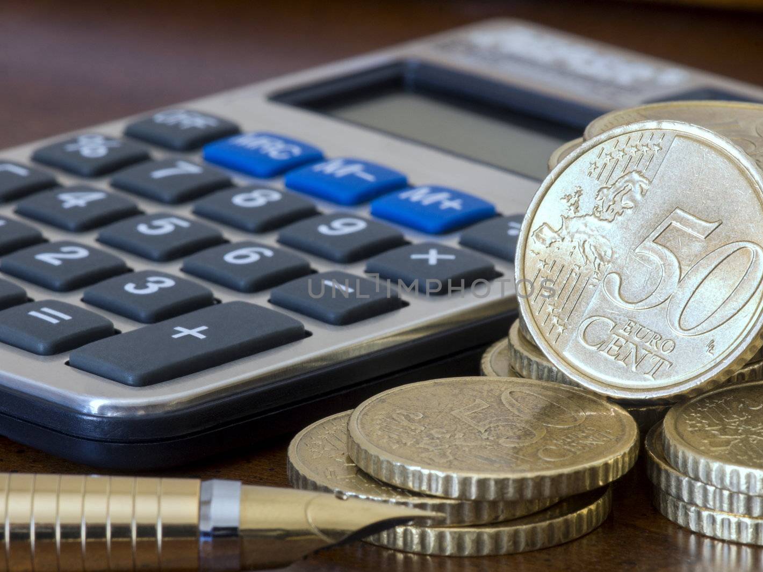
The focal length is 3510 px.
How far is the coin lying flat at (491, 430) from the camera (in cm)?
28.6
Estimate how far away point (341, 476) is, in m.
0.285
